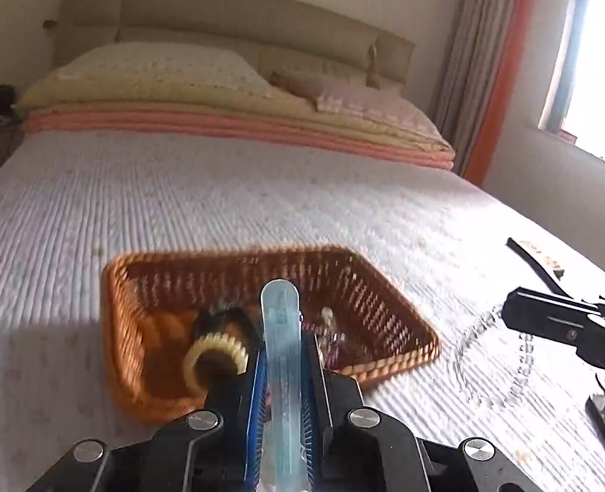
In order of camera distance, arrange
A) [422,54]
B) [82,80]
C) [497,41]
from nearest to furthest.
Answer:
[82,80]
[497,41]
[422,54]

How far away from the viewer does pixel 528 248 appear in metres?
0.88

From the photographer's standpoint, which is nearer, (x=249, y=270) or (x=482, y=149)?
(x=249, y=270)

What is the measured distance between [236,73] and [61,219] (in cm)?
87.9

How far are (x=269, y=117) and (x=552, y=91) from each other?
5.672ft

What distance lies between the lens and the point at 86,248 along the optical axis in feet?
1.39

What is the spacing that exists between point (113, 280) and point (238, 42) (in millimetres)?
1586

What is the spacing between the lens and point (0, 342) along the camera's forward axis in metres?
0.25

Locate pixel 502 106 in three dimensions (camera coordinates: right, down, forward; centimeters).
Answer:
(123.6, -86.2, 193.7)

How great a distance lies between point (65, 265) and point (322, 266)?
0.31m

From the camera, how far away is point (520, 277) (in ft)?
2.32

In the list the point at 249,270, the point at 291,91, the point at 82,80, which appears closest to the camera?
the point at 249,270

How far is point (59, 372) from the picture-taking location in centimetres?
25.3

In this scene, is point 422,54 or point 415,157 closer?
point 415,157

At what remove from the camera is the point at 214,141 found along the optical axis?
3.486 ft

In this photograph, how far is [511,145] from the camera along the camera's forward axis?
196.3 centimetres

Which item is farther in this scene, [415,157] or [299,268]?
[415,157]

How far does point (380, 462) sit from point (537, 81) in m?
2.40

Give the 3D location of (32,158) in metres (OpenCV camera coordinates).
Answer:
(-0.603, -0.204, 0.658)

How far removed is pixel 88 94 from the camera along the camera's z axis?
895 mm

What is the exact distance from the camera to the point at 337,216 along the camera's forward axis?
729 mm

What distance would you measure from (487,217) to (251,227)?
83.0cm

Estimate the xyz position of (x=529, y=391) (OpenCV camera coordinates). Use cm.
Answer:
(28.9, 18.0, 37.8)
